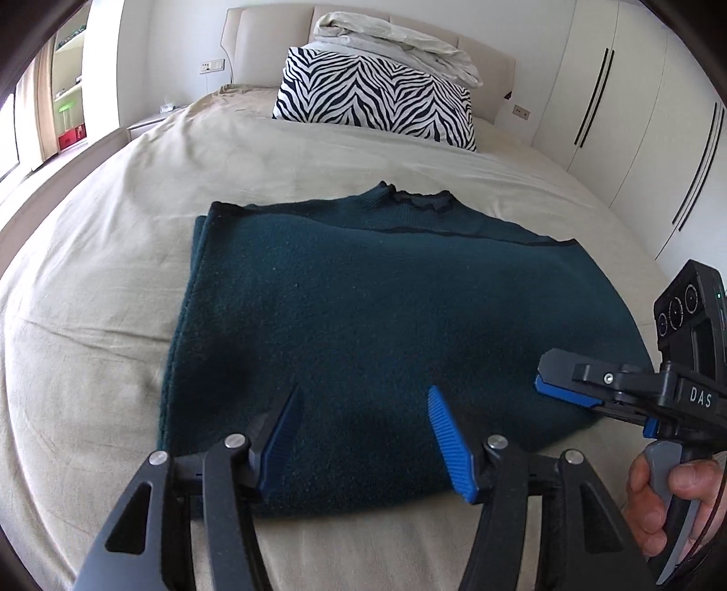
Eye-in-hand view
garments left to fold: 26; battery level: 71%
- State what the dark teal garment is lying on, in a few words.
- on the bed
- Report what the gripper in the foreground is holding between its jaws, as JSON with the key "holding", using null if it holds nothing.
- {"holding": null}
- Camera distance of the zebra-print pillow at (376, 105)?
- 58.7 centimeters
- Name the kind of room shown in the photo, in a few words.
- a bedroom
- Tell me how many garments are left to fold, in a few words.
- 26 garments
